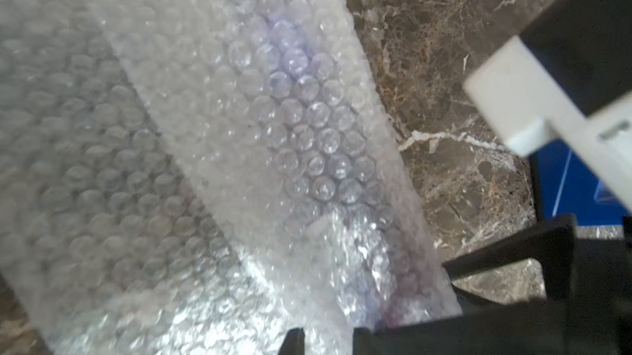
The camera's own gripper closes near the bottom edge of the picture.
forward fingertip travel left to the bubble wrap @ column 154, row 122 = 70 millimetres
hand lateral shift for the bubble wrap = 81 millimetres to the left
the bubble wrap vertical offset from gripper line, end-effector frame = 50 millimetres up
